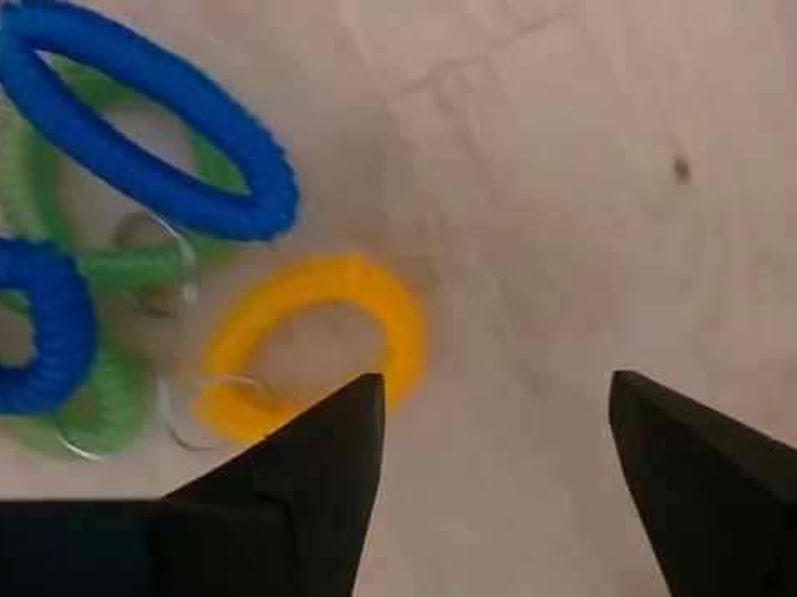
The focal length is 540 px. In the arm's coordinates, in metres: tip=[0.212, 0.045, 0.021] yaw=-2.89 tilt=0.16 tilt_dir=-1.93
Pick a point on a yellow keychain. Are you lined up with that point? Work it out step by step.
Yellow keychain: at (246, 415)
Spot straight below the gripper: (476, 351)
Offset right in the image ≈ -0.057 m
Offset up in the image ≈ -0.012 m
Image right, in the arm's axes = (cos(yaw), sin(yaw)) = (cos(-2.89), sin(-2.89)) = (-0.969, -0.249)
Image up, in the arm's axes = (-sin(yaw), cos(yaw)) = (0.249, -0.969)
Move = offset right × image right + offset up × image up = -0.057 × (-0.969, -0.249) + (-0.012) × (0.249, -0.969) = (0.052, 0.026) m
Goal = tip + move = (0.212, 0.045) + (0.052, 0.026) = (0.264, 0.071) m
Length of the move = √(0.052² + 0.026²) = 0.058 m
Lined up (within 0.02 m)? 0.058 ≥ 0.02, so no
